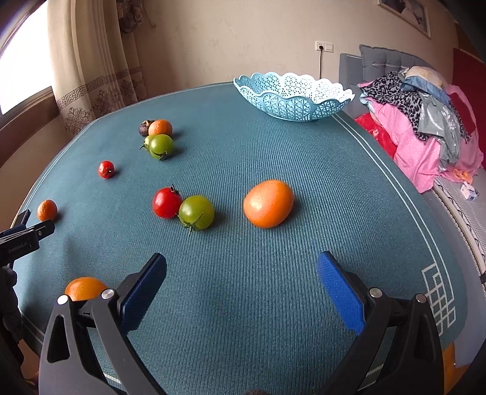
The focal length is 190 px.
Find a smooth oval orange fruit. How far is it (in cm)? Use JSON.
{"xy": [268, 202], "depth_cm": 13.7}
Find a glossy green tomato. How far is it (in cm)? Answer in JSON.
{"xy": [196, 212], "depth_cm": 14.4}
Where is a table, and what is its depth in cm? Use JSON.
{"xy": [273, 303], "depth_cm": 11.0}
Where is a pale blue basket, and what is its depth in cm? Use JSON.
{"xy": [293, 99], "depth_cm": 20.7}
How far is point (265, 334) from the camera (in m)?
0.10
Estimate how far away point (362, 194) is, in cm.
16.5
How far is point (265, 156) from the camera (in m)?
0.22
